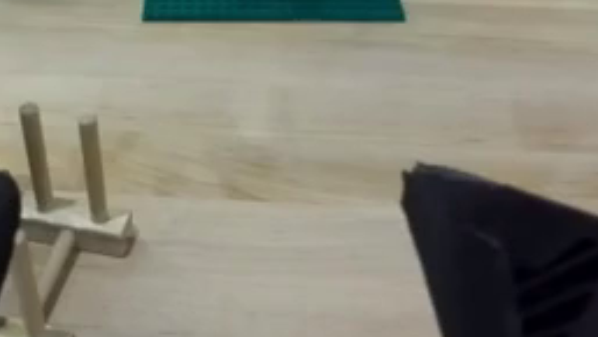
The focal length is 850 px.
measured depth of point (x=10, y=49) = 47.9 cm
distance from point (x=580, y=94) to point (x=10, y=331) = 32.4 cm
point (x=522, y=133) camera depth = 45.2 cm
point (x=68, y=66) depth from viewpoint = 47.1 cm
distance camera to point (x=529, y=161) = 43.7 cm
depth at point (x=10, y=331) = 32.1 cm
